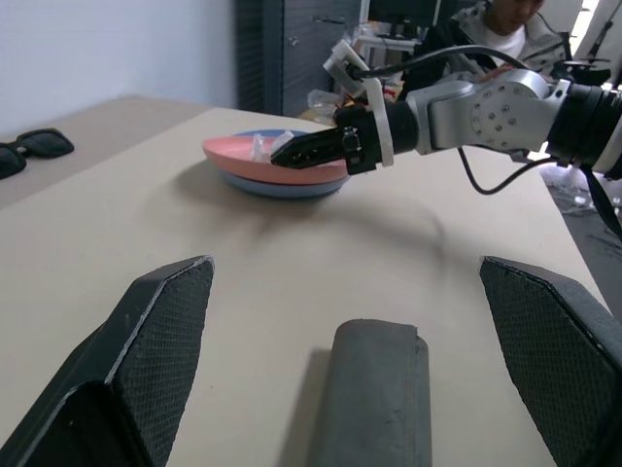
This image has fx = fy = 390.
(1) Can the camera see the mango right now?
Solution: no
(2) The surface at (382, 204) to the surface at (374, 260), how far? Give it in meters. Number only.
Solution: 0.112
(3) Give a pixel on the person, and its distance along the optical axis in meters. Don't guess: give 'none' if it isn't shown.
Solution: (496, 19), 1.105 metres
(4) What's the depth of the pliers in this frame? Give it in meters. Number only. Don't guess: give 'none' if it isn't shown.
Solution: none
